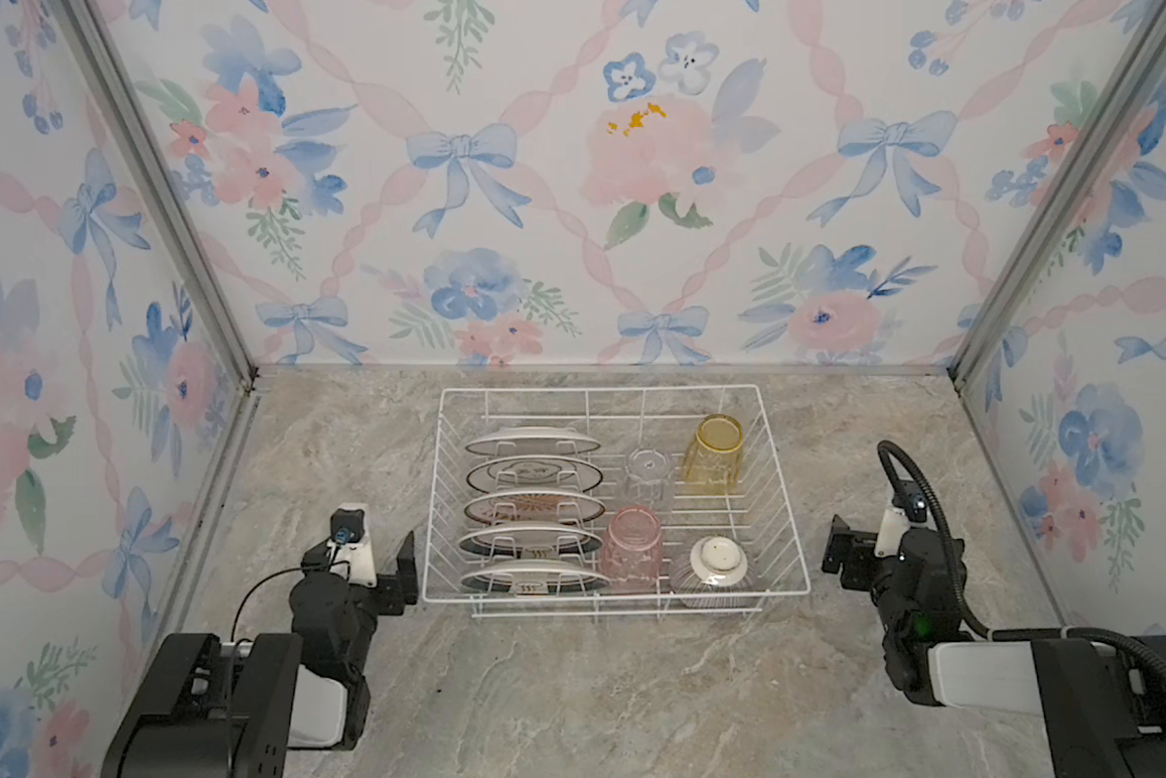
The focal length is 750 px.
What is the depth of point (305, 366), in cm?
125.3
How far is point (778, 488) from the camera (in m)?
0.948
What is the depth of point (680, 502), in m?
1.067
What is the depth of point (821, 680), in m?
0.909
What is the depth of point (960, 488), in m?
1.081
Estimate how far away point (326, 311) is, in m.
1.180
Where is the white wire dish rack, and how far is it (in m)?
(628, 502), 0.991 m
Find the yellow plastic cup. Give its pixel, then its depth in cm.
(711, 466), 100.5 cm
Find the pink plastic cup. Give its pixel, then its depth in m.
(631, 552), 0.900 m
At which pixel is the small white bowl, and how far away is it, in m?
(717, 561), 0.922 m
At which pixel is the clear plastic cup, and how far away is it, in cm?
(646, 470), 96.6 cm
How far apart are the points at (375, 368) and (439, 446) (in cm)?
32.6
